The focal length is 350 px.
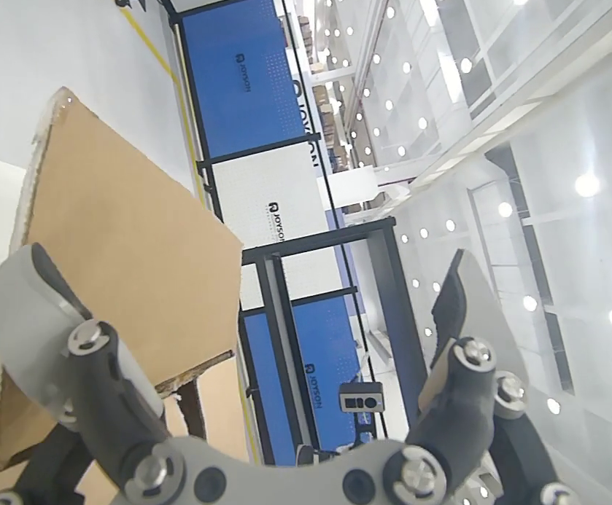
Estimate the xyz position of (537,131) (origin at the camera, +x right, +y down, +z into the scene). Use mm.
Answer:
(2917, -1518, 4381)

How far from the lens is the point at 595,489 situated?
4.601 meters

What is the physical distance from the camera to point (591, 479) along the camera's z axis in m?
4.666

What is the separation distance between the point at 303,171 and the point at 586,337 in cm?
411.2

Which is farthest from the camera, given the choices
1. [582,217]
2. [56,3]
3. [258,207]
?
[582,217]

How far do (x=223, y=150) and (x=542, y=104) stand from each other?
3896 millimetres

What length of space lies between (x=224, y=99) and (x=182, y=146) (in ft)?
2.344

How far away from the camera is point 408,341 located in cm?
94.5

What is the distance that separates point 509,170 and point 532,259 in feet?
4.225

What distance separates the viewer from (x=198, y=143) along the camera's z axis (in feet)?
10.423

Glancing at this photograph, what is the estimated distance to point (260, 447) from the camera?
3.211 m

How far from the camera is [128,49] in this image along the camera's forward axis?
2124mm

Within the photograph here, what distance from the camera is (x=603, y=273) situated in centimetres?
398.2

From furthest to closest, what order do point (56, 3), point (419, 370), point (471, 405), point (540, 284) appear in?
point (540, 284) > point (56, 3) > point (419, 370) > point (471, 405)

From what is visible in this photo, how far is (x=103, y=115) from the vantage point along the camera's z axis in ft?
5.507

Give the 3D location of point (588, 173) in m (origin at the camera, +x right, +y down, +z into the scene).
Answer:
(3.145, -0.874, 3.884)

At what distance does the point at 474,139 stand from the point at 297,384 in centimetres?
474.9

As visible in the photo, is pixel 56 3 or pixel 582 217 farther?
pixel 582 217

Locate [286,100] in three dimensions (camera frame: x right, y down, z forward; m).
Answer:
(-0.181, -1.405, 3.175)

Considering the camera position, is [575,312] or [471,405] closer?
[471,405]

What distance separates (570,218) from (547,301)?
4.069 feet

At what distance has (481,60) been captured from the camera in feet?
15.047

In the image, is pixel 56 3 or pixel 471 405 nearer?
pixel 471 405
